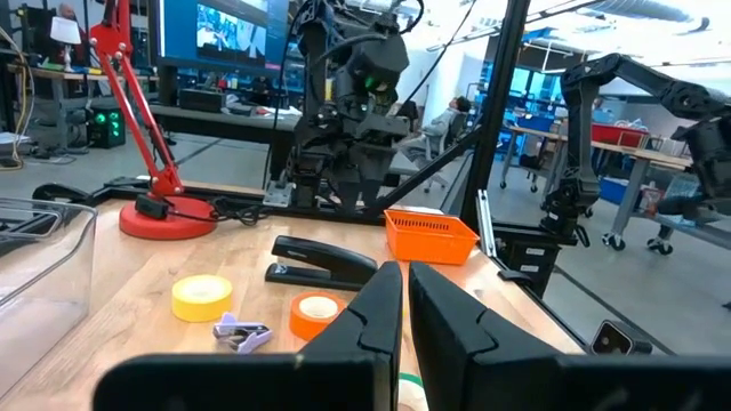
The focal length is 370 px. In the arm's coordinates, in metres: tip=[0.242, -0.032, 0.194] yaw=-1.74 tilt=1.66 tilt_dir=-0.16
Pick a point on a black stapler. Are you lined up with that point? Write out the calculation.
Black stapler: pixel (351, 267)
Going straight down, the gripper lands: below the image
Offset right in the image ≈ -0.012 m
Offset up in the image ≈ 0.371 m
Image right, in the arm's axes = (cos(yaw), sin(yaw)) = (cos(-1.74), sin(-1.74)) = (-0.168, -0.986)
Image up, in the arm's axes = (-sin(yaw), cos(yaw)) = (0.986, -0.168)
Move = offset right · image right + offset up · image up = -0.012 · (-0.168, -0.986) + 0.371 · (0.986, -0.168) = (0.368, -0.050) m
Goal = tip + move = (0.242, -0.032) + (0.368, -0.050) = (0.610, -0.082) m
Length of the move = √(0.368² + (-0.050)²) = 0.371 m
Lined up (within 0.02 m)? 0.371 ≥ 0.02, so no
